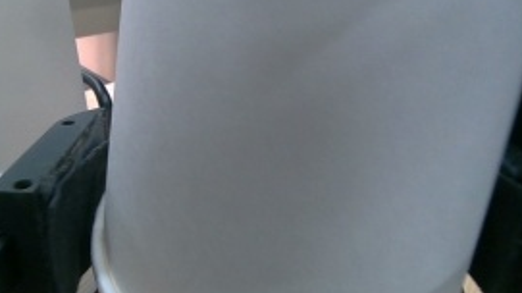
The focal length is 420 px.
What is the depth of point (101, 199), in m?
0.09
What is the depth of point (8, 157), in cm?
17.3
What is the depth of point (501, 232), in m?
0.07
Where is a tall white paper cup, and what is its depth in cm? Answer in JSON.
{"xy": [330, 31], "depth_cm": 5.0}
